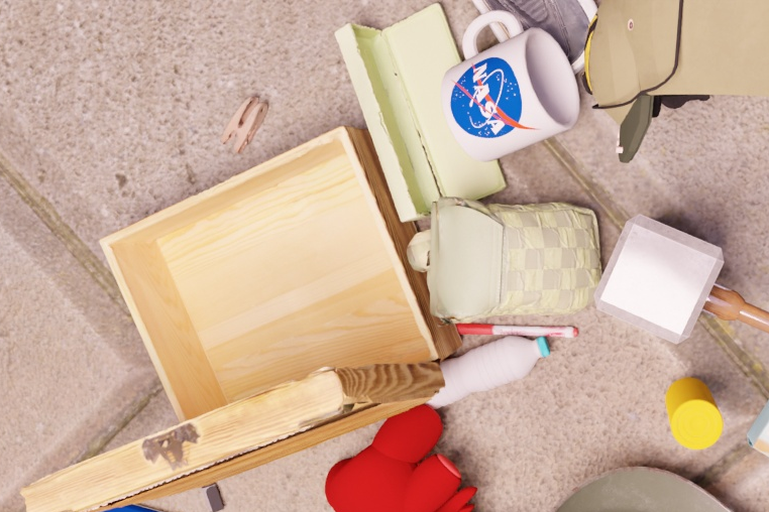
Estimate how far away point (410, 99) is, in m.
0.823
